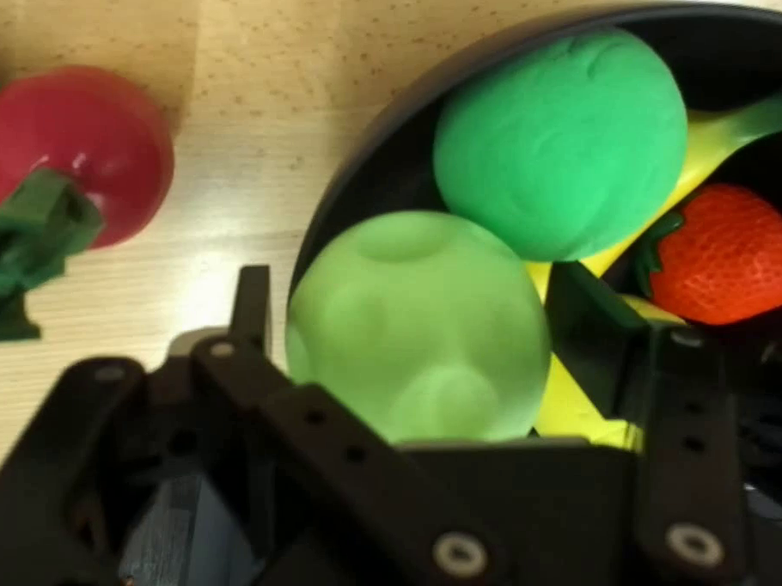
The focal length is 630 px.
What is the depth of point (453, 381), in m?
0.13
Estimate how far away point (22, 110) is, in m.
0.15
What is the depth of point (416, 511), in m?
0.07
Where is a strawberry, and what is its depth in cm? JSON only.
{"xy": [736, 256], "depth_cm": 19.0}
